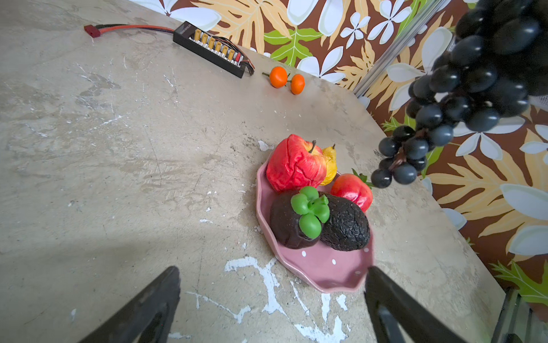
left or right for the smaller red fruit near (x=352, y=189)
right
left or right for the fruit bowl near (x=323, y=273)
right
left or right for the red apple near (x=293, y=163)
right
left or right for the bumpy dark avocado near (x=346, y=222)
right
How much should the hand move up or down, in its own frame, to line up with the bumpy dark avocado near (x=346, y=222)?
6.1 cm down
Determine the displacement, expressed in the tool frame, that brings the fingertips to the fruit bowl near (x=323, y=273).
6.0 cm right, 11.7 cm down, 8.9 cm forward
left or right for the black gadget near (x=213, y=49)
left
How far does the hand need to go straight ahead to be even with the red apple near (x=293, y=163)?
13.9 cm
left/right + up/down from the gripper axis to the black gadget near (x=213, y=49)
11.9 cm left, 11.6 cm up
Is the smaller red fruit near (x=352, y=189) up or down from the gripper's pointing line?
down
